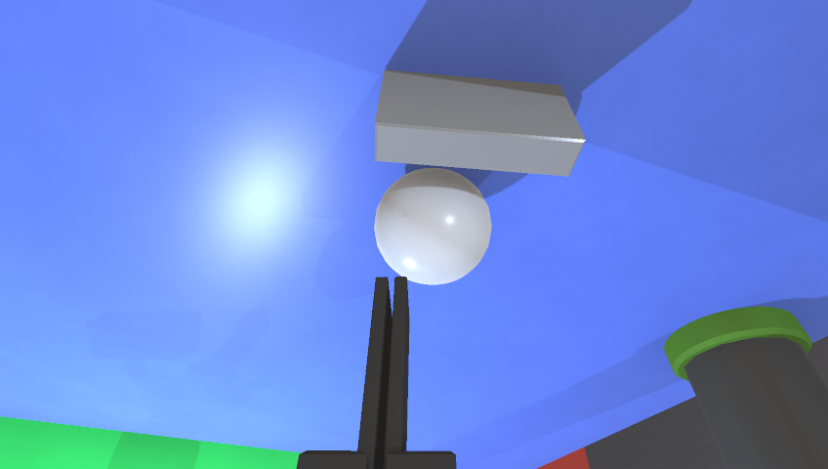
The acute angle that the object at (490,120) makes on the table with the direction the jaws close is 6°.
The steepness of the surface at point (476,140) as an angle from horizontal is 0°.
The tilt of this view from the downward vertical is 47°.
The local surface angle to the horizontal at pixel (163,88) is 0°.
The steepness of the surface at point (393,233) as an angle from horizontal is 51°.
